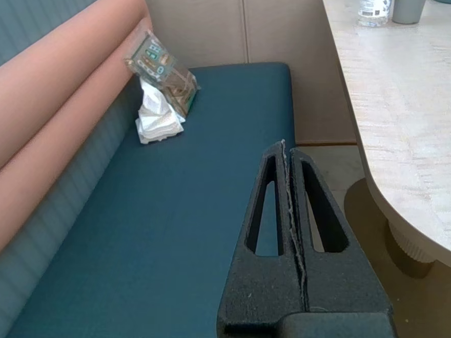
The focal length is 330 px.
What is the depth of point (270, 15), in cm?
137.6
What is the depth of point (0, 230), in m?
0.561
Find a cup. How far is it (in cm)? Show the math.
Location: (407, 14)
Opposite edges: (394, 0), (424, 2)
Apparent span = √((424 - 394)² + (2 - 0)²) = 30 px
Real span ≈ 6.6 cm
Depth = focal length · real span / apparent span = 330 · 6.6 / 30 = 72.6 cm
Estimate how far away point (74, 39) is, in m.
0.783
